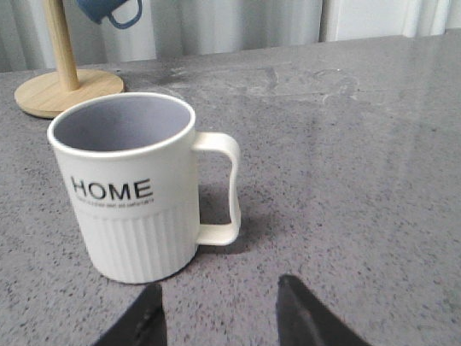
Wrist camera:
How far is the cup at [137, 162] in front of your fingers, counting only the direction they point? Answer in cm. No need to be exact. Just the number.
11
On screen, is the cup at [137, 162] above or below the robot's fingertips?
above
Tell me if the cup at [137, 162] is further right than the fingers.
no
